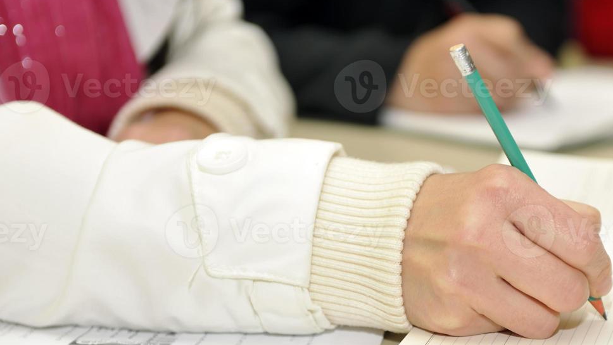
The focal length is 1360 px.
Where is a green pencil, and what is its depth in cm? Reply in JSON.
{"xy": [498, 125], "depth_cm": 72.3}
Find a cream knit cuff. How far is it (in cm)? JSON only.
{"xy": [364, 240], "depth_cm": 70.0}
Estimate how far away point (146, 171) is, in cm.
72.2
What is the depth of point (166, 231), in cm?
71.1
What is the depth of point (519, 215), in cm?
67.6
